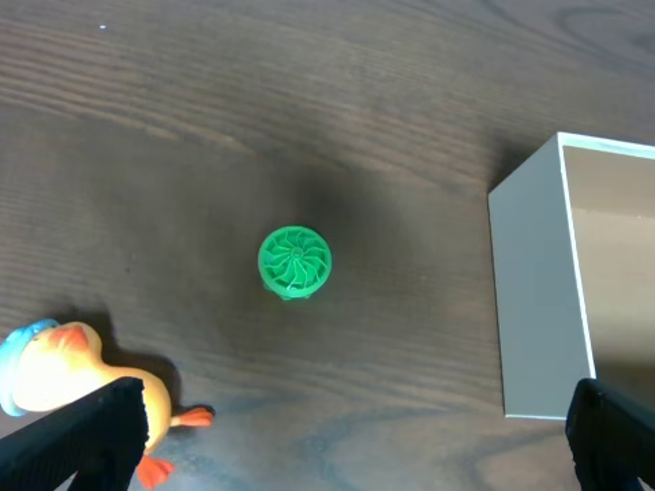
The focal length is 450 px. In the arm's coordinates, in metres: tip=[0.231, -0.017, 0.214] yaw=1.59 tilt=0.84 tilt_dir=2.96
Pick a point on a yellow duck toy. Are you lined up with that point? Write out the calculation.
Yellow duck toy: at (45, 370)
Spot straight below the gripper: (278, 409)
Gap right in the picture ~ -0.132 m
Gap up in the picture ~ 0.019 m
Picture right, in the arm's axes = (cos(yaw), sin(yaw)) = (cos(1.59), sin(1.59)) = (-0.019, 1.000)
Picture up, in the arm's axes = (-sin(yaw), cos(yaw)) = (-1.000, -0.019)
Move = gap right * picture right + gap up * picture up = -0.132 * (-0.019, 1.000) + 0.019 * (-1.000, -0.019) = (-0.016, -0.132) m
Target = tip + move = (0.231, -0.017) + (-0.016, -0.132) = (0.215, -0.149) m
Length of the move = sqrt((-0.016)**2 + (-0.132)**2) = 0.133 m
Lined up (within 0.02 m)? 0.133 >= 0.02, so no
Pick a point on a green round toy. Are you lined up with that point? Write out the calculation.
Green round toy: at (295, 258)
Spot straight below the gripper: (278, 409)
Gap right in the picture ~ 0.003 m
Gap up in the picture ~ 0.099 m
Picture right, in the arm's axes = (cos(yaw), sin(yaw)) = (cos(1.59), sin(1.59)) = (-0.019, 1.000)
Picture up, in the arm's axes = (-sin(yaw), cos(yaw)) = (-1.000, -0.019)
Move = gap right * picture right + gap up * picture up = 0.003 * (-0.019, 1.000) + 0.099 * (-1.000, -0.019) = (-0.099, 0.001) m
Target = tip + move = (0.231, -0.017) + (-0.099, 0.001) = (0.132, -0.016) m
Length of the move = sqrt((-0.099)**2 + 0.001**2) = 0.099 m
Lined up (within 0.02 m)? 0.099 >= 0.02, so no
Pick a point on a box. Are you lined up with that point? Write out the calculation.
Box: at (637, 227)
Spot straight below the gripper: (278, 409)
Gap right in the picture ~ 0.325 m
Gap up in the picture ~ 0.165 m
Picture right, in the arm's axes = (cos(yaw), sin(yaw)) = (cos(1.59), sin(1.59)) = (-0.019, 1.000)
Picture up, in the arm's axes = (-sin(yaw), cos(yaw)) = (-1.000, -0.019)
Move = gap right * picture right + gap up * picture up = 0.325 * (-0.019, 1.000) + 0.165 * (-1.000, -0.019) = (-0.171, 0.322) m
Target = tip + move = (0.231, -0.017) + (-0.171, 0.322) = (0.060, 0.305) m
Length of the move = sqrt((-0.171)**2 + 0.322**2) = 0.365 m
Lined up (within 0.02 m)? 0.365 >= 0.02, so no
